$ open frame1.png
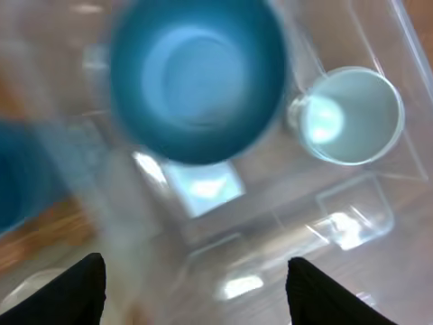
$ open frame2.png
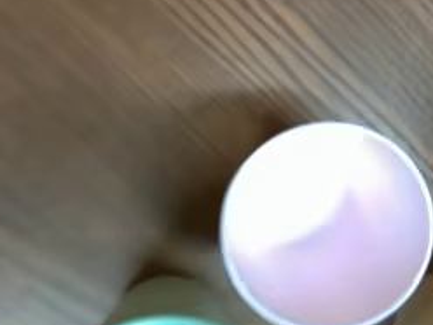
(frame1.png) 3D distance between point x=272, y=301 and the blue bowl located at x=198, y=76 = 29.6 centimetres
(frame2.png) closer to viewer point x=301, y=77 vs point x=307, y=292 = point x=307, y=292
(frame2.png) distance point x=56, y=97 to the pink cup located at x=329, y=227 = 14.1 centimetres
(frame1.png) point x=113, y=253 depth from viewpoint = 38.2 centimetres
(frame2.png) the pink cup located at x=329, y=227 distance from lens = 26.8 centimetres
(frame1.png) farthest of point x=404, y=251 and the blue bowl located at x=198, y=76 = point x=404, y=251
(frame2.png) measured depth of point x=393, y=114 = 27.9 centimetres
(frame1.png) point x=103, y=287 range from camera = 9.4 centimetres
